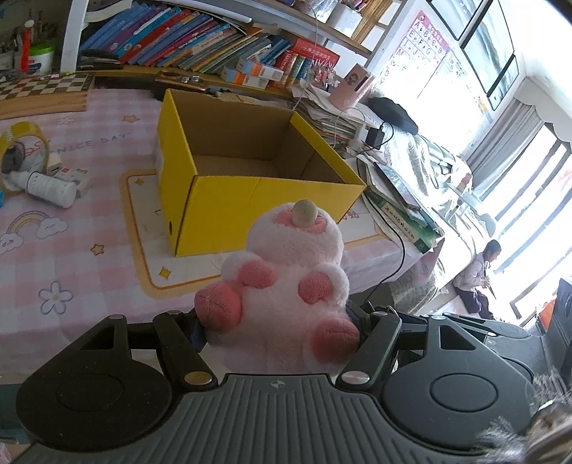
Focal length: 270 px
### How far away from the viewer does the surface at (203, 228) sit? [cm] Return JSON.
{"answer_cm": 26.3}

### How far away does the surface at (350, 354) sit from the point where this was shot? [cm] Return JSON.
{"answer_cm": 9.7}

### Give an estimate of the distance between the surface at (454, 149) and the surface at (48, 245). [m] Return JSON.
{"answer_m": 3.235}

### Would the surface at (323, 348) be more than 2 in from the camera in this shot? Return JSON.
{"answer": true}

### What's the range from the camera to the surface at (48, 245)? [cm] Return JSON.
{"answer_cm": 21.4}

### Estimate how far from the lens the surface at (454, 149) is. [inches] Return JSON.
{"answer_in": 92.4}

